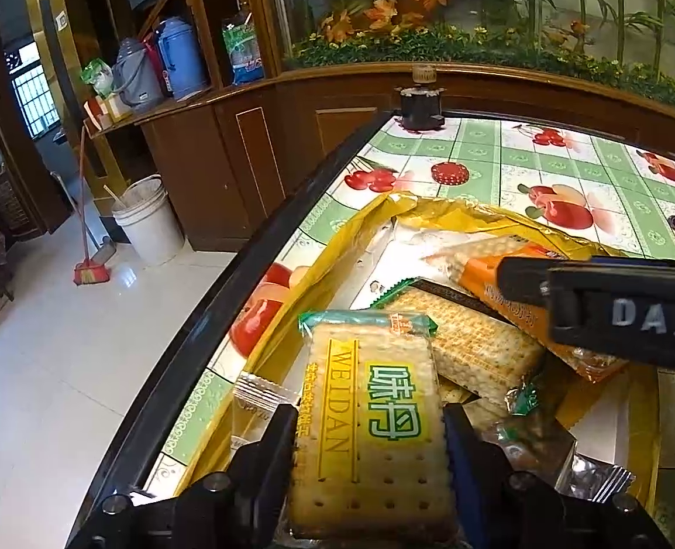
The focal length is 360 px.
(1) Could you estimate how far the spot at (663, 185) is from the camera, in centimetres? Reply in plain English.
Solution: I'd say 32.1 cm.
(2) From where the camera stands, is the spot at (333, 212) or the green-and-yellow WEIDAN cracker pack at (371, 421) closer? Reply in plain English.
Solution: It's the green-and-yellow WEIDAN cracker pack at (371, 421).
(3) please estimate depth for the spot at (190, 449)
Report lengths in centimetres. Reply in plain English.
Solution: I'd say 17.0 cm.
(4) Camera-to-spot at (182, 217) range, in centimetres? Reply in plain English.
Solution: It's about 159.0 cm away.
(5) is the spot at (214, 222) behind the spot at (409, 196) depth-wise
(yes/no)
Solution: Yes
(6) Camera distance of the spot at (498, 443), in centimetres? Reply in plain English.
Solution: It's 12.2 cm away.
